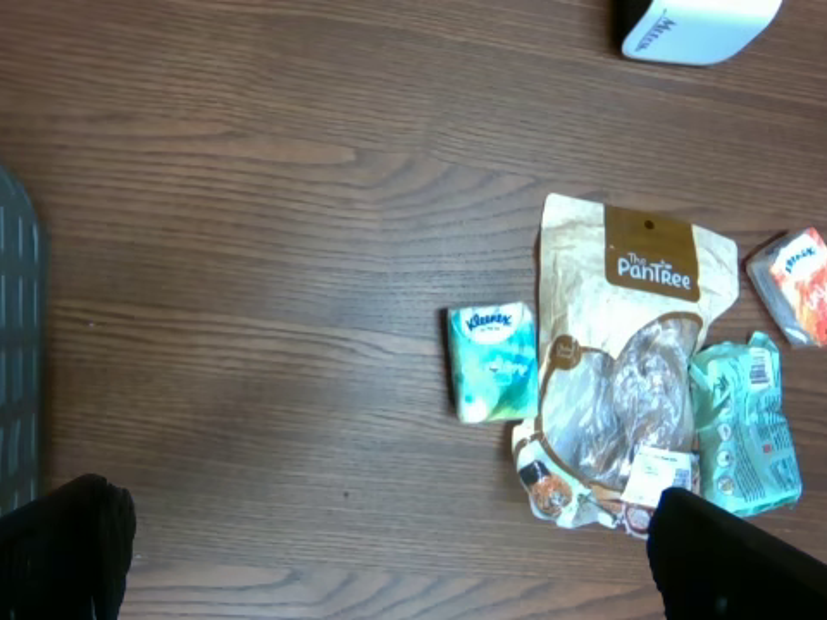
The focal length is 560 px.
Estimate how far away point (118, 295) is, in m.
0.357
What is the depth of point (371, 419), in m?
0.379
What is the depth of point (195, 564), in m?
0.360
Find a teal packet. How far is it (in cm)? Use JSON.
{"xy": [752, 483], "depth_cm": 38.6}
